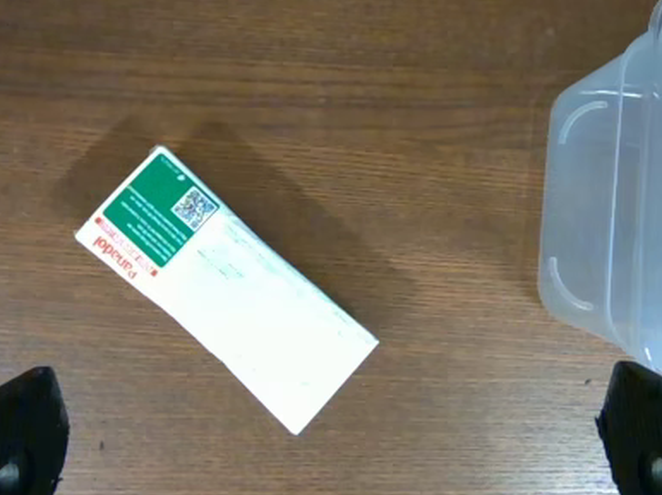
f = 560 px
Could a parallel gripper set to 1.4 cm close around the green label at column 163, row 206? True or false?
False.
